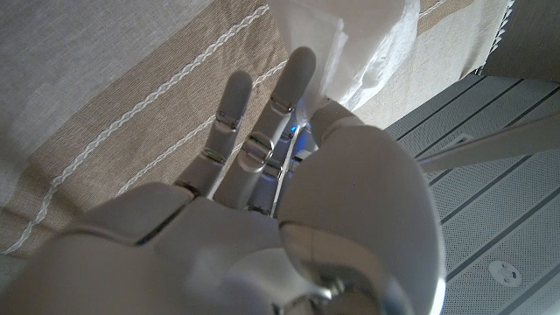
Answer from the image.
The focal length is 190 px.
Operator: How far off is the surface at (417, 141) from whoever took this picture? Measure in centimetres. Answer in JSON.
Robot: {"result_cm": 145.7}
Operator: How far off is the surface at (231, 64) from whoever took this picture? Measure in centimetres. Answer in JSON.
Robot: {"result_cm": 42.9}
Operator: How far off is the surface at (484, 125) from whoever took this picture? Measure in centimetres. Answer in JSON.
Robot: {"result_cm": 136.8}
Operator: How far off is the surface at (80, 122) from whoever took this picture? Measure in centimetres. Answer in JSON.
Robot: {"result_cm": 36.6}
